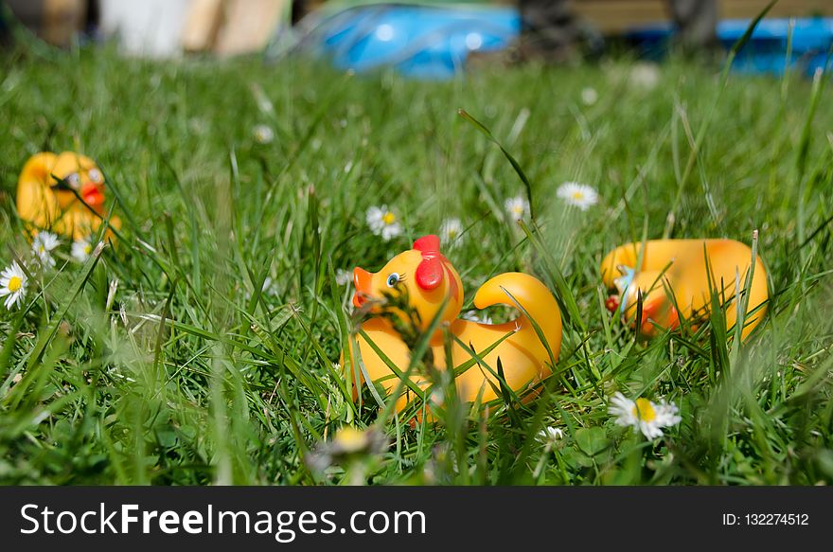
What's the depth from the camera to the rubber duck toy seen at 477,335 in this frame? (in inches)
Looks like 15.9 in.

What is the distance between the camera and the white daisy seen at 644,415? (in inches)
I'd estimate 15.0 in.

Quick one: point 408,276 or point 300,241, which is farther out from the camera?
Point 300,241 is the more distant one.

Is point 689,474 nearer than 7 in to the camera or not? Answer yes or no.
no

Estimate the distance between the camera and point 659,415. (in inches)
Somewhere near 15.0 in.

